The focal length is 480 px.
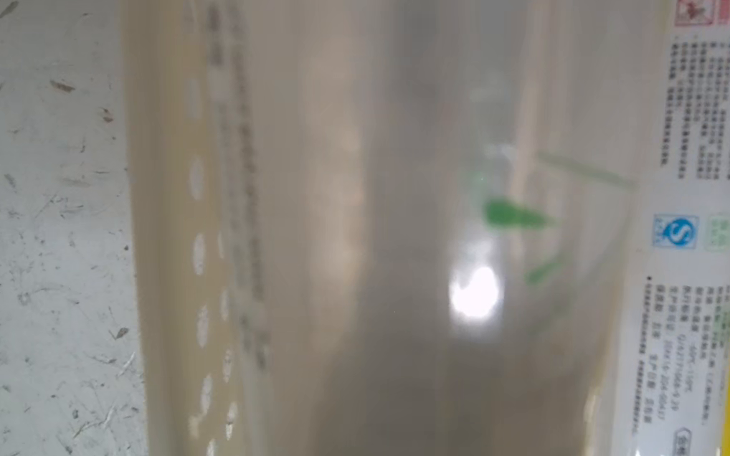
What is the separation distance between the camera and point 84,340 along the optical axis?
0.177 m

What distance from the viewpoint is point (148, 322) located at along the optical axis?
17.4 centimetres

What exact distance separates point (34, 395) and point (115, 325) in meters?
0.037

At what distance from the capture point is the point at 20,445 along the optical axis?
182 mm

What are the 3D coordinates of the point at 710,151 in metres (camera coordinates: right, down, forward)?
(0.093, -0.019, 0.120)

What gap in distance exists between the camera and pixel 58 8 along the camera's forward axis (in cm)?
16.1

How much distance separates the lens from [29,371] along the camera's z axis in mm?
178

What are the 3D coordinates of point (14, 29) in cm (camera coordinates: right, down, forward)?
(-10.8, -5.8, 16.2)

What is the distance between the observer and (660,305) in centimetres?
12.8

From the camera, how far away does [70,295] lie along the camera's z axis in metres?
0.174

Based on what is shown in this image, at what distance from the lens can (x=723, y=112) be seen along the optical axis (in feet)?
0.389

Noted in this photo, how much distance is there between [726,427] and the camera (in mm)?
142

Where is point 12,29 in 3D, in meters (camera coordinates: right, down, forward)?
(-0.109, -0.058, 0.161)

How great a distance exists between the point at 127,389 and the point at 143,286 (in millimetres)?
37
